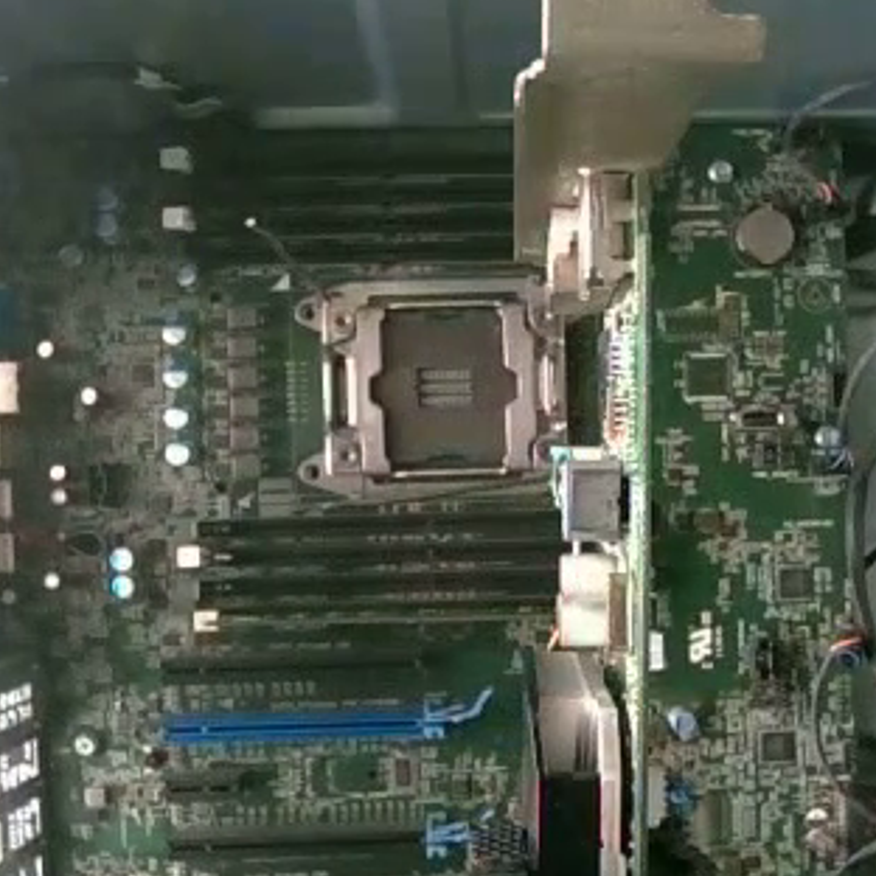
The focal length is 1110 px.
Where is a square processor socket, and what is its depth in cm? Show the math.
Location: (445, 377)
Opposite edges: (325, 389), (564, 385)
Size in pixels = √((564 - 325)² + (389 - 385)²) = 239 px
Physical size ≈ 8.2 cm
Depth = focal length × physical size / size in pixels = 1110 × 8.2 / 239 = 38.1 cm
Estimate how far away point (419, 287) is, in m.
0.386
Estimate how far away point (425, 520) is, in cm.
38.5
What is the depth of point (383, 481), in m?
0.383
